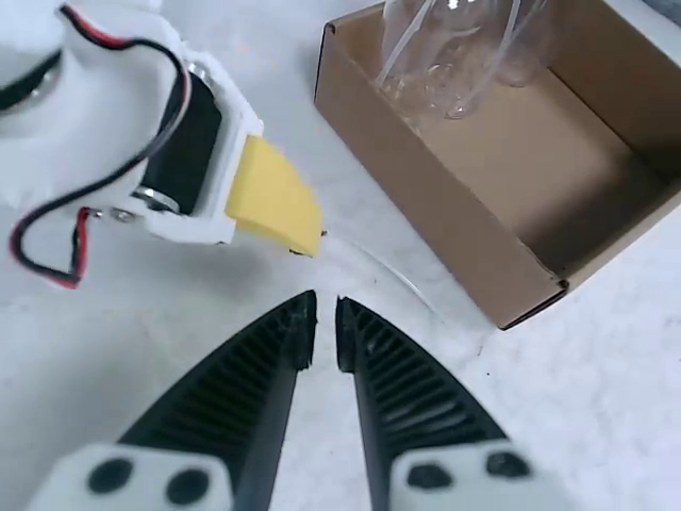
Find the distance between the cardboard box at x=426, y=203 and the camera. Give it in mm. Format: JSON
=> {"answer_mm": 231}
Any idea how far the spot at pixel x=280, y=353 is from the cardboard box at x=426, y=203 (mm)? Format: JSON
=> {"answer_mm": 140}
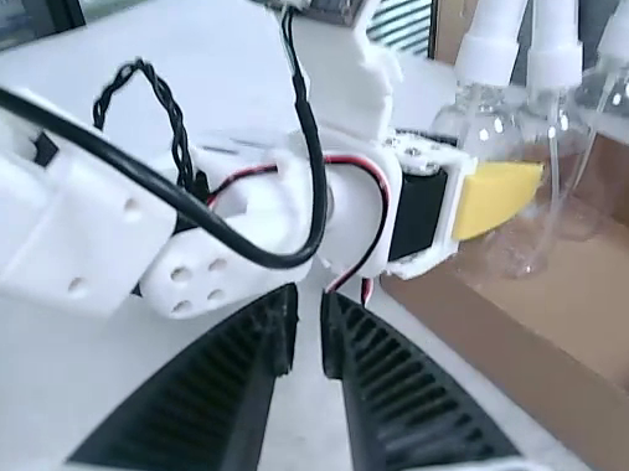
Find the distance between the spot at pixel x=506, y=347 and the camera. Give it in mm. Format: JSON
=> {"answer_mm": 231}
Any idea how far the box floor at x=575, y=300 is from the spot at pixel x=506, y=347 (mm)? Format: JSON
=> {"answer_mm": 94}
